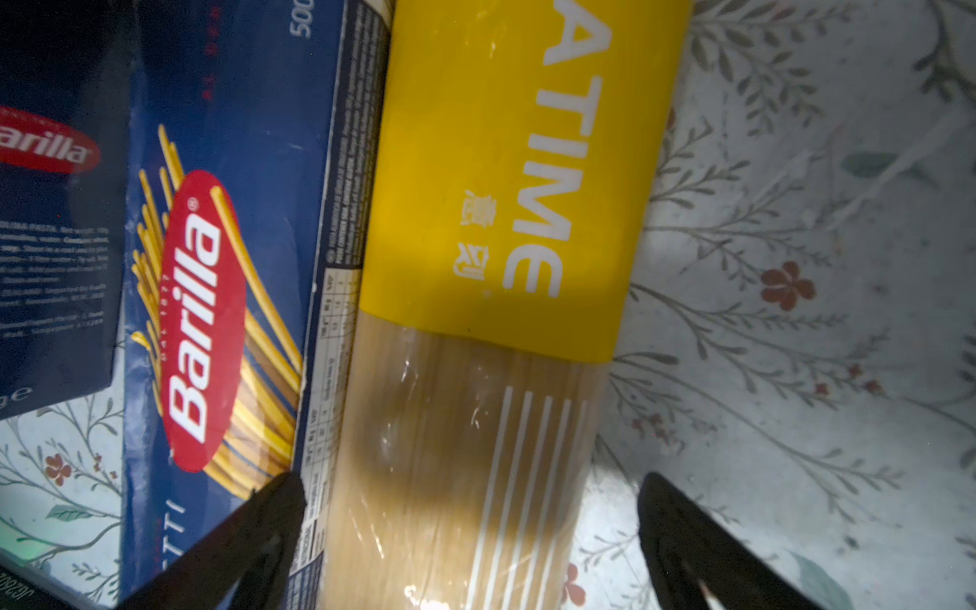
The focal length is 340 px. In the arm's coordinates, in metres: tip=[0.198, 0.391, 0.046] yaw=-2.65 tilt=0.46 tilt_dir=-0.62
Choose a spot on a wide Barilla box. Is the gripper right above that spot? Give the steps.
Wide Barilla box: pixel (259, 79)
Going straight down, the gripper lands at: (472, 474)
Gap right in the picture ≈ -0.054 m
Gap up in the picture ≈ 0.104 m
Picture right, in the arm's axes = (cos(yaw), sin(yaw)) = (cos(-2.65), sin(-2.65)) = (-0.882, -0.472)
Picture up, in the arm's axes = (-sin(yaw), cos(yaw)) = (0.472, -0.882)
Move = gap right × picture right + gap up × picture up = -0.054 × (-0.882, -0.472) + 0.104 × (0.472, -0.882) = (0.097, -0.066) m
New position = tip + move = (0.198, 0.391) + (0.097, -0.066) = (0.295, 0.325) m
Length of the move = √(0.097² + (-0.066)²) = 0.117 m
Lined up (within 0.02 m)? 0.117 ≥ 0.02, so no
